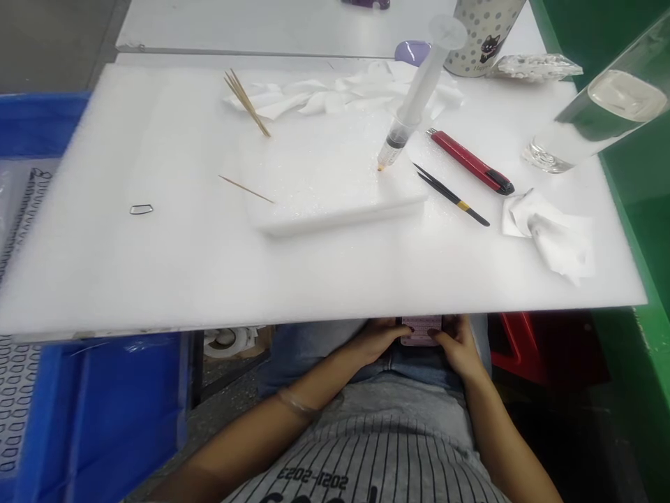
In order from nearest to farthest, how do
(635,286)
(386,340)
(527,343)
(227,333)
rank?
(635,286) < (386,340) < (527,343) < (227,333)

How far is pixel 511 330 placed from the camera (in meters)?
0.457

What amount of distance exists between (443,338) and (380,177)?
29.1 centimetres

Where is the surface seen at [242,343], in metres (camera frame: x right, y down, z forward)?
(-0.265, 0.367, 0.774)

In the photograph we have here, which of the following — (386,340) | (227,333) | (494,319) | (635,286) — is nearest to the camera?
(635,286)

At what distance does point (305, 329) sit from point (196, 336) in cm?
30.4

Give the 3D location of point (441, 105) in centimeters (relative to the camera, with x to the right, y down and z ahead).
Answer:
(12.4, -23.2, 23.9)

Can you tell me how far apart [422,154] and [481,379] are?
39.0 cm

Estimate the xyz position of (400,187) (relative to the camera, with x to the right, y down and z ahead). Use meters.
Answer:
(0.057, -0.075, 0.187)

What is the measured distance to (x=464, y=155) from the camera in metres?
0.218

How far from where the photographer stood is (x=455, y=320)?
1.054ft

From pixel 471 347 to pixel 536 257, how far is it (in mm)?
202

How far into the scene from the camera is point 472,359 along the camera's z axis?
0.884 ft

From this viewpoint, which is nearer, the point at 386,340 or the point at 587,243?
the point at 587,243

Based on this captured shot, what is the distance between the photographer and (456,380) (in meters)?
0.297

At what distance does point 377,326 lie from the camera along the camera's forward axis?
0.320m

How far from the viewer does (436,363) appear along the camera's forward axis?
0.322 meters

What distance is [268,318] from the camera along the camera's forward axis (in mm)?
219

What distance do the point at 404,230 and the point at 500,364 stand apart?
0.677 m

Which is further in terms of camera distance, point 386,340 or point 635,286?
point 386,340

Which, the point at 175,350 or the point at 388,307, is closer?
the point at 388,307

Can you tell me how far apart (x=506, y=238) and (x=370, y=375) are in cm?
30.3

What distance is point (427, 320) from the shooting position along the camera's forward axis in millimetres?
336
